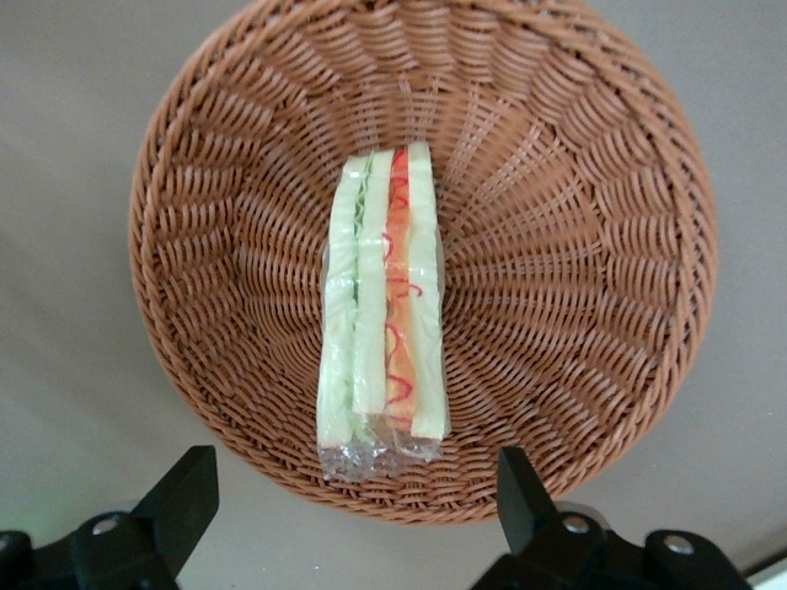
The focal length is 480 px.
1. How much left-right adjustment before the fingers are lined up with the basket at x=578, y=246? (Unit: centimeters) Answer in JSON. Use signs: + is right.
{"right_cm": 11.2}
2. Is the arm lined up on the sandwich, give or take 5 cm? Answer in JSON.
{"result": true}
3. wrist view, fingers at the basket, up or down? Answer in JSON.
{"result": "up"}
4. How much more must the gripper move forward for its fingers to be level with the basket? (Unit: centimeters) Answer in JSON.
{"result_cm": 10.7}
